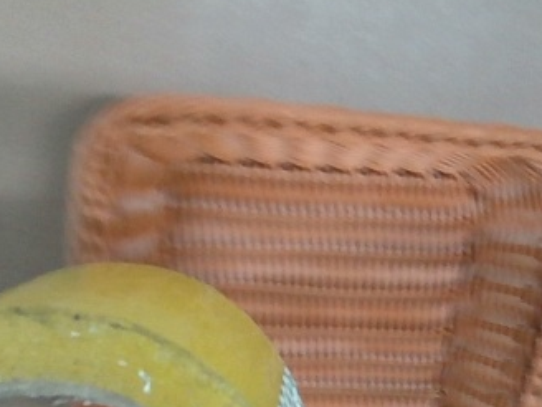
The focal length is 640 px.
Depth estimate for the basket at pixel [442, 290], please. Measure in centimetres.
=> Maybe 36.3 cm.
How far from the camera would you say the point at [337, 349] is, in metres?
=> Close to 0.363 m.
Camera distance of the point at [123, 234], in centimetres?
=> 29.5 cm, roughly.
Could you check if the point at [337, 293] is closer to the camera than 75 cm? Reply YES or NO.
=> YES
